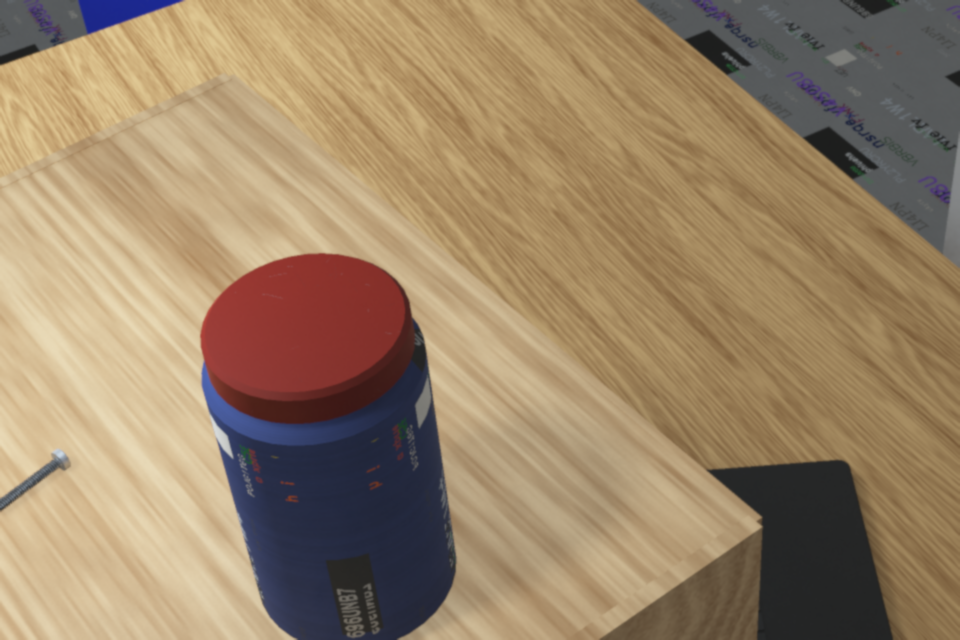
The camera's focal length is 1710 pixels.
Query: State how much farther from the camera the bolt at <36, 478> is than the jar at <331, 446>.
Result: 0.5 feet
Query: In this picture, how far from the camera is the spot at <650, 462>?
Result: 2.3 feet
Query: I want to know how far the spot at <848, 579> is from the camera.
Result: 4.5 feet
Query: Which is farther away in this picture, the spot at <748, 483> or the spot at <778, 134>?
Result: The spot at <778, 134>
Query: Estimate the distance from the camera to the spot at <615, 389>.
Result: 5.1 feet
